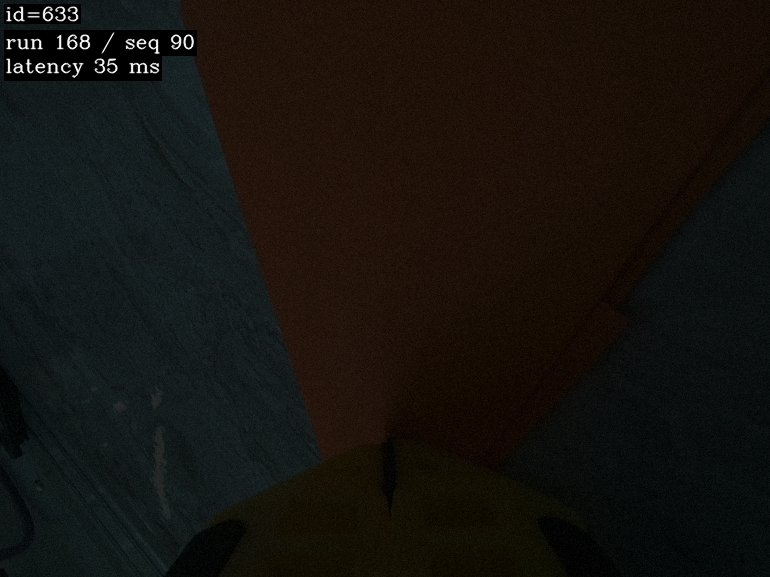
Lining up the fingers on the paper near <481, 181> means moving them 1.2 centimetres right and 5.8 centimetres up.
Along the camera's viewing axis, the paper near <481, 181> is 6.3 centimetres out.
